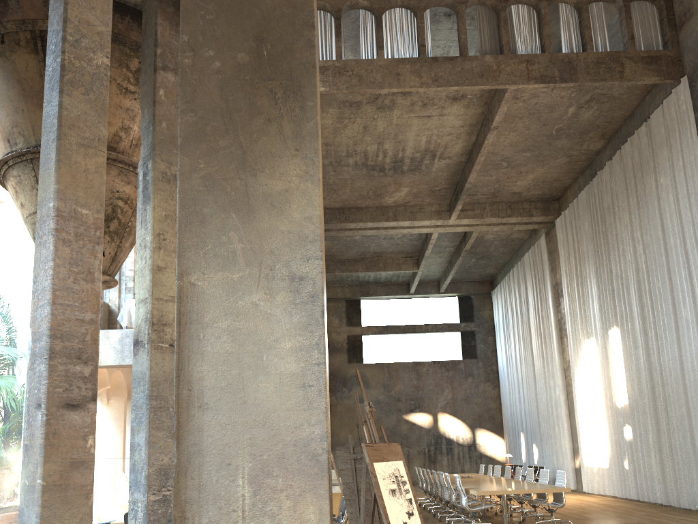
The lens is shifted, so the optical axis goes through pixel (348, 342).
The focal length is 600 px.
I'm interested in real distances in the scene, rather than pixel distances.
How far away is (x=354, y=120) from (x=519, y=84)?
398 cm

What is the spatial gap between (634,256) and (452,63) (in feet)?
20.6

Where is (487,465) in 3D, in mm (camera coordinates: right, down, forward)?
(6310, 5599, 27386)

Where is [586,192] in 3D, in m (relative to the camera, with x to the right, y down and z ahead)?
(6.75, -4.29, 17.03)

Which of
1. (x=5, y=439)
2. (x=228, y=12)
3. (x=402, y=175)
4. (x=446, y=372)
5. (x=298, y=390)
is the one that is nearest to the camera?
(x=298, y=390)

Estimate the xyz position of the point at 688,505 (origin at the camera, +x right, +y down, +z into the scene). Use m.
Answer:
(7.08, 3.39, 12.50)

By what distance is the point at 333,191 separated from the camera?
60.1 ft

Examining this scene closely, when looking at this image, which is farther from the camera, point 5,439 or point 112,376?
point 5,439

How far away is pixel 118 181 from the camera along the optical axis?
6.97 metres

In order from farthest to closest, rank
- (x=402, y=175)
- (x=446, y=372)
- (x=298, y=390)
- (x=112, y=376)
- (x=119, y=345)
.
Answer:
(x=446, y=372)
(x=402, y=175)
(x=112, y=376)
(x=119, y=345)
(x=298, y=390)

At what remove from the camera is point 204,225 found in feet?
14.8

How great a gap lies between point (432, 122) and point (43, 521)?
44.3 feet

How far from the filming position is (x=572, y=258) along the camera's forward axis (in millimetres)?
18153

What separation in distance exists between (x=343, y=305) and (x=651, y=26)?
17.9 meters

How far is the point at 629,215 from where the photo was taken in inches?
572

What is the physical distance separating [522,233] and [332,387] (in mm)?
11031

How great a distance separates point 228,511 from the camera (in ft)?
13.6

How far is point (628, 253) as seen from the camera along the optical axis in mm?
14736

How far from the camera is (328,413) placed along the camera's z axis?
4571mm

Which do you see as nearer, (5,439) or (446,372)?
(446,372)

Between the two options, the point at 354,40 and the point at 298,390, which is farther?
the point at 354,40

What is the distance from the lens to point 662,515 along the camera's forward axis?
12.1 metres

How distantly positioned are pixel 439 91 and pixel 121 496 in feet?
128
